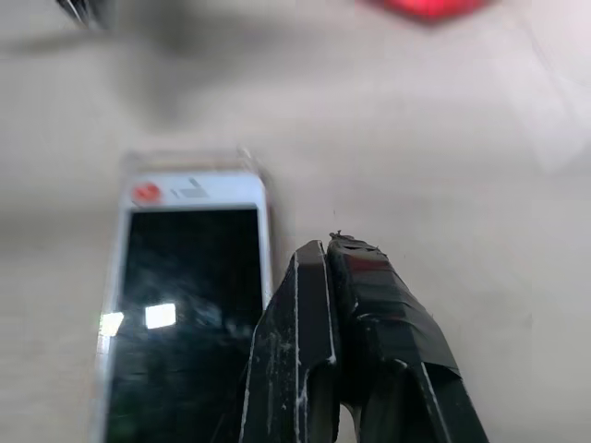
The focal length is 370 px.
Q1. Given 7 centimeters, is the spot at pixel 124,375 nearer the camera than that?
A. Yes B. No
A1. B

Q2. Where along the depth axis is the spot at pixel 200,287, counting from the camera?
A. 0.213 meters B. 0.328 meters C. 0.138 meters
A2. C

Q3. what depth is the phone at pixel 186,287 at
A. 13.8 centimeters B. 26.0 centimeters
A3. A

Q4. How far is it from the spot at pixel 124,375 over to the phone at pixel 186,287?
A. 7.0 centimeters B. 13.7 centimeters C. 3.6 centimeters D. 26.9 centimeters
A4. C

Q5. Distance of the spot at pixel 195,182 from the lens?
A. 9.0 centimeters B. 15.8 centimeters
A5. B

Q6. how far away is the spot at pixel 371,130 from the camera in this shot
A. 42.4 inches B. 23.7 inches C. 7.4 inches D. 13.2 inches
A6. C

